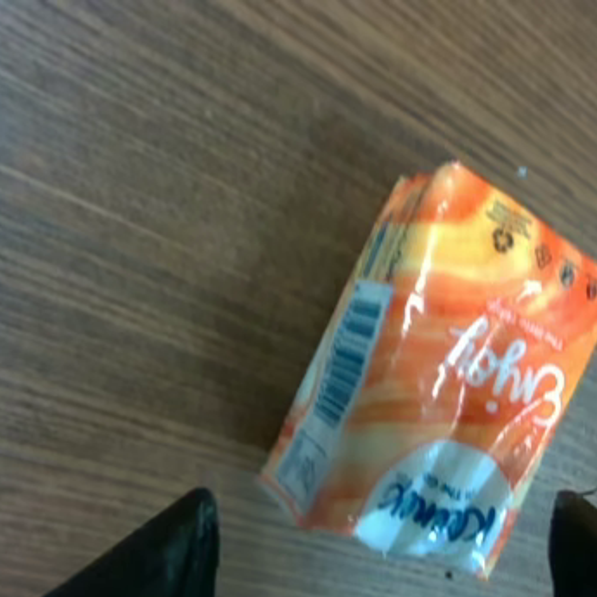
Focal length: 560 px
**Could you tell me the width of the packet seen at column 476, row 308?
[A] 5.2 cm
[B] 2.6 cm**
A

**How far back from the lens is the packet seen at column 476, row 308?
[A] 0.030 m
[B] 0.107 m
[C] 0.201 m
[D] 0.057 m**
B

